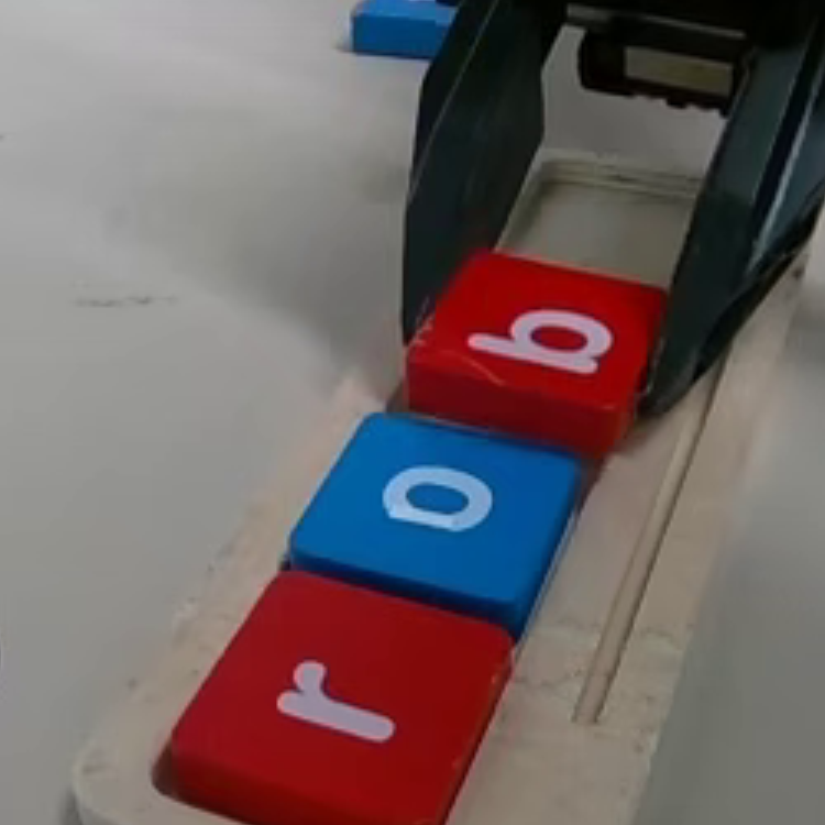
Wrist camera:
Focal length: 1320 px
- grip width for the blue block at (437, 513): 2.8 cm
